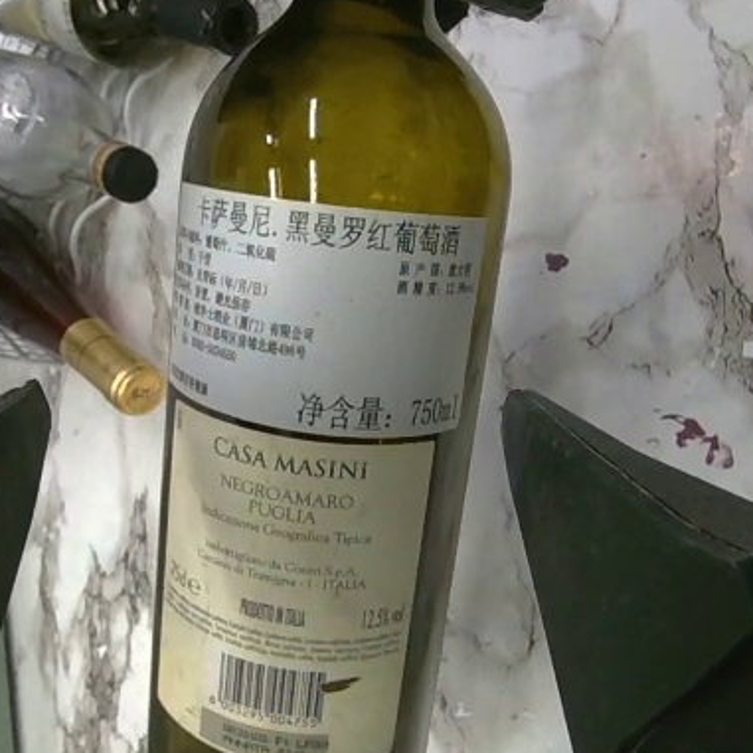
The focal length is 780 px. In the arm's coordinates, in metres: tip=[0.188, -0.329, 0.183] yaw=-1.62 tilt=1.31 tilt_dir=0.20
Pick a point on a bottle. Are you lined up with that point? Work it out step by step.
Bottle: pixel (333, 421)
Going straight down, the gripper lands at: (294, 414)
Error right in the picture ≈ 0.005 m
Error up in the picture ≈ -0.001 m
Picture right, in the arm's axes = (cos(yaw), sin(yaw)) = (cos(-1.62), sin(-1.62)) = (-0.049, -0.999)
Picture up, in the arm's axes = (-sin(yaw), cos(yaw)) = (0.999, -0.049)
Move = error right × picture right + error up × picture up = 0.005 × (-0.049, -0.999) + (-0.001) × (0.999, -0.049) = (-0.001, -0.005) m
Target = tip + move = (0.188, -0.329) + (-0.001, -0.005) = (0.187, -0.334) m
Distance to move = √((-0.001)² + (-0.005)²) = 0.005 m
Lined up (within 0.02 m)? 0.005 < 0.02, so yes
